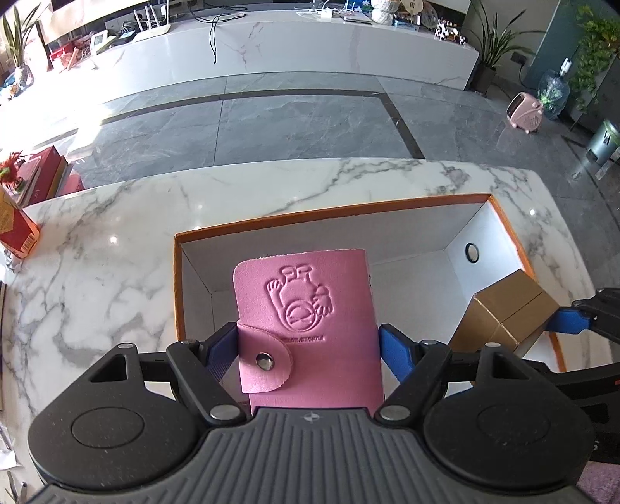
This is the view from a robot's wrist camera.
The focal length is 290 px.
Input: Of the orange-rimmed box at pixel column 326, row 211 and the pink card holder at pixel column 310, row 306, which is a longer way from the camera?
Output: the orange-rimmed box
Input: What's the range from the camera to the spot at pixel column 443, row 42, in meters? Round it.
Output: approx. 1.08 meters
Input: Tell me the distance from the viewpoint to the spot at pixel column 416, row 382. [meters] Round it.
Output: approx. 0.07 meters
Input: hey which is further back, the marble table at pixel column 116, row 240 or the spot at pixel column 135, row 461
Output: the marble table at pixel column 116, row 240
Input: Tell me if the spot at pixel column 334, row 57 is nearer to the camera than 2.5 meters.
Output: yes
